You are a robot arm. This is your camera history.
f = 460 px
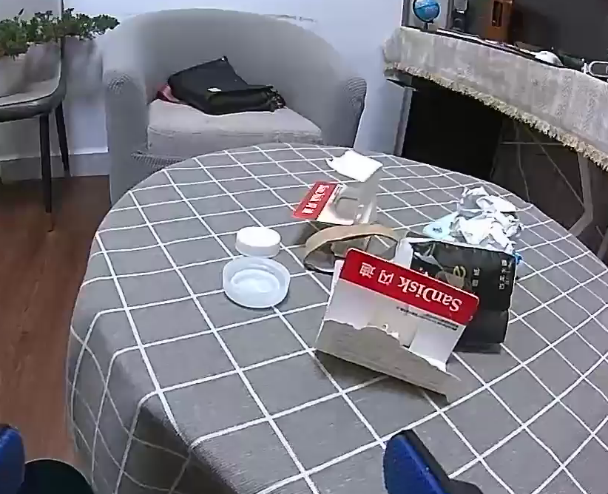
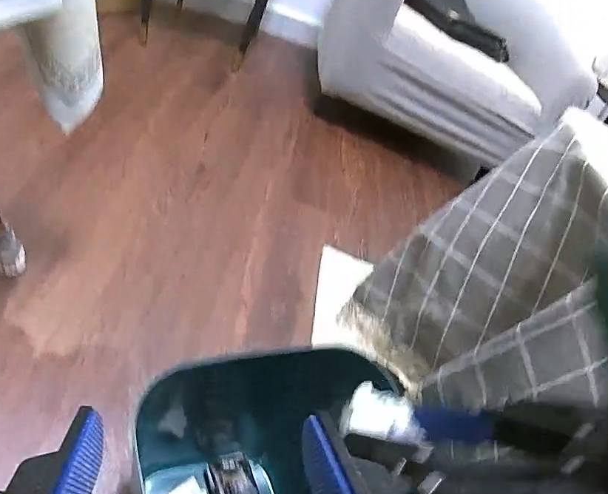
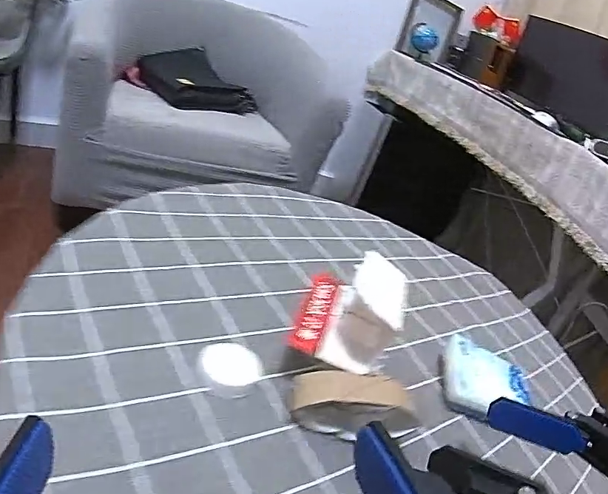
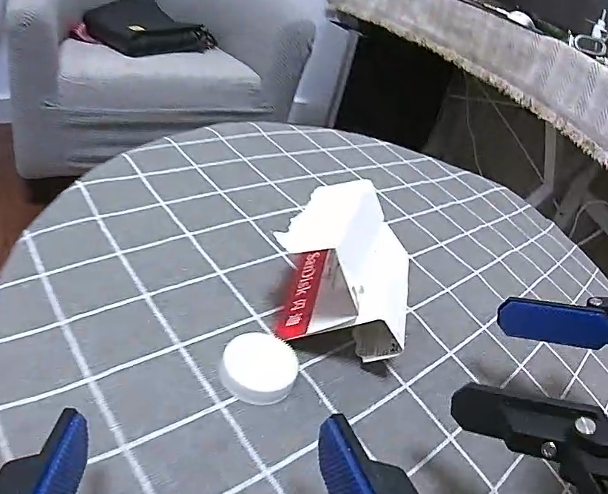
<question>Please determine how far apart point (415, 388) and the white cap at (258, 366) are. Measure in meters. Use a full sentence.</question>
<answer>The direct distance between point (415, 388) and the white cap at (258, 366) works out to 0.08 meters.</answer>
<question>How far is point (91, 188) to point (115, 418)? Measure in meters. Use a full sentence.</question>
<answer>The distance from point (91, 188) to point (115, 418) is 0.15 meters.</answer>
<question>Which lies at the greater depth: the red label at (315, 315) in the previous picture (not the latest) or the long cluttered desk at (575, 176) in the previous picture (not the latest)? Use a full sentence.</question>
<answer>Of the red label at (315, 315) in the previous picture (not the latest) and the long cluttered desk at (575, 176) in the previous picture (not the latest), the one sitting further away is the long cluttered desk.</answer>
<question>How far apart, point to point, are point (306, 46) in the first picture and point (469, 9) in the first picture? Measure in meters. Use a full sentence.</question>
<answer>The distance of point (306, 46) in the first picture from point (469, 9) in the first picture is about 0.85 meters.</answer>
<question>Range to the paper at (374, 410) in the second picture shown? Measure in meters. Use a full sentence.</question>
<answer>From the lens, the paper at (374, 410) in the second picture shown is about 0.21 meters away.</answer>
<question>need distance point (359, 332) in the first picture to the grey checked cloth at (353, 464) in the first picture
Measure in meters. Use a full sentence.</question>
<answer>The real-world distance between point (359, 332) in the first picture and the grey checked cloth at (353, 464) in the first picture is approximately 0.06 meters.</answer>
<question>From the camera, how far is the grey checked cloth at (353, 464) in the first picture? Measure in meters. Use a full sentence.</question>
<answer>The grey checked cloth at (353, 464) in the first picture appears at a camera distance of 0.18 meters.</answer>
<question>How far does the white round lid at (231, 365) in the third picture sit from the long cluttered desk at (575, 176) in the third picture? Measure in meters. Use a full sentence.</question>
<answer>The estimated distance from the white round lid at (231, 365) in the third picture to the long cluttered desk at (575, 176) in the third picture is 0.99 meters.</answer>
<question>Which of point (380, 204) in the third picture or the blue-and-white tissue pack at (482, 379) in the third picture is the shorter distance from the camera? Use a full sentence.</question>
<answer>Out of point (380, 204) in the third picture and the blue-and-white tissue pack at (482, 379) in the third picture, closest to the camera is the blue-and-white tissue pack at (482, 379) in the third picture.</answer>
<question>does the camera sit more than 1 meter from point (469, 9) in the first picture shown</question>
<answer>Yes</answer>
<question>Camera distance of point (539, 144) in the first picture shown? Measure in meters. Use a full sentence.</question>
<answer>Relative to the camera, point (539, 144) in the first picture shown sits at a depth of 1.58 meters.</answer>
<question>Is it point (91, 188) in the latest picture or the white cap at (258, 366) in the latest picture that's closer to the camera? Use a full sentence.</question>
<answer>Between point (91, 188) in the latest picture and the white cap at (258, 366) in the latest picture, the lens is nearest to the white cap at (258, 366) in the latest picture.</answer>
